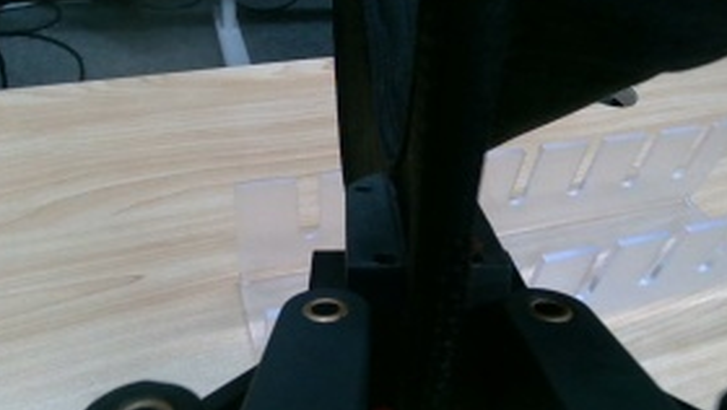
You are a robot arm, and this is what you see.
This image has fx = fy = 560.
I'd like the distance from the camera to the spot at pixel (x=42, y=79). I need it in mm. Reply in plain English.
1404 millimetres, roughly.
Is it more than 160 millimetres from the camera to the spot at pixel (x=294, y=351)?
No.
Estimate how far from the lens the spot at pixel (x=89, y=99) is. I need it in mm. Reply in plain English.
Estimated at 363 millimetres.
